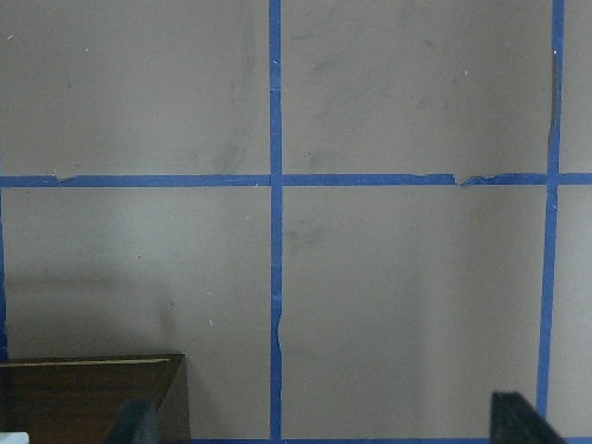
1. Distance from camera to the point at (468,194): does it exceed 100 cm?
no
2. What's the range from the camera to the point at (487,349) (cm)?
49.6 cm
3. Judge whether the point at (455,75) lies more than 81 cm away from the camera.
no
4. If you measured straight from the point at (320,19) to the point at (455,75) with a ruler, what would you get (cm)?
12.3 cm
5. How far is the point at (320,19) from where the picture was taken (cm)?
45.8 cm
